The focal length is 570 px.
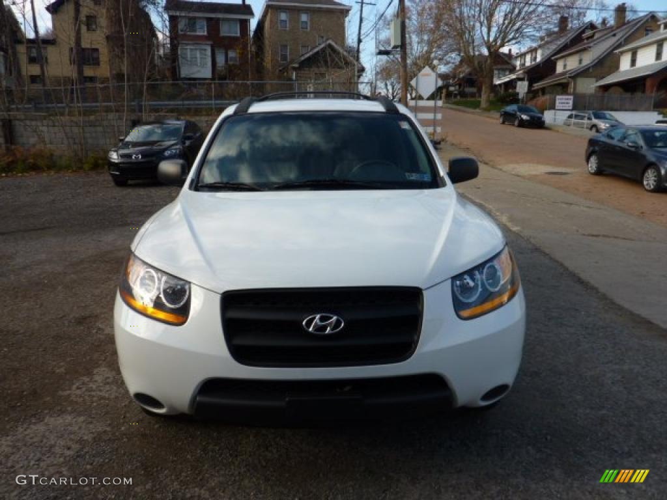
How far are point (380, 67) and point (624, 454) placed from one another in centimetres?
4651

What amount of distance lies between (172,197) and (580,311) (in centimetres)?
933

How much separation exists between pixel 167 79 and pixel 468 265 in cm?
3799

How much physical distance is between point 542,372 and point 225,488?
223 centimetres

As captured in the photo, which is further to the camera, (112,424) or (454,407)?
(112,424)

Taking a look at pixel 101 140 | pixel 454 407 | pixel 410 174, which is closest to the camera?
pixel 454 407

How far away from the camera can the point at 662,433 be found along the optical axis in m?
3.00

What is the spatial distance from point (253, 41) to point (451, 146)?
3326 centimetres

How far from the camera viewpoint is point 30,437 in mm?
2980

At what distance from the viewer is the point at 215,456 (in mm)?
2770

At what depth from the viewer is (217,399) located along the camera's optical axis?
2381 millimetres

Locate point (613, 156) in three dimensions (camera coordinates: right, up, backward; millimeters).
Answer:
(7621, 2546, -15398)

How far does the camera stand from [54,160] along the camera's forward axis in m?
18.8

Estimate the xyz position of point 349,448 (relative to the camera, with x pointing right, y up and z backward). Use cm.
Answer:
(8, -100, -284)

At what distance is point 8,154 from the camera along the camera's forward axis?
1881 cm

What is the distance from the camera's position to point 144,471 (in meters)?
2.66

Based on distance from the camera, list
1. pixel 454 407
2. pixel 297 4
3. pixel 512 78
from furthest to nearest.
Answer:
pixel 512 78 > pixel 297 4 > pixel 454 407

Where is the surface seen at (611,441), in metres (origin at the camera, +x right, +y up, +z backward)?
(1.44, -0.99, -2.92)

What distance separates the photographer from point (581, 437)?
9.68ft

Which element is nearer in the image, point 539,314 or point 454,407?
point 454,407

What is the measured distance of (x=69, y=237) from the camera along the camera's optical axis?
8305 mm

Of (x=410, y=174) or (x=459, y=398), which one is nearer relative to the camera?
(x=459, y=398)

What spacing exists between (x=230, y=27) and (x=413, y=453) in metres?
51.0
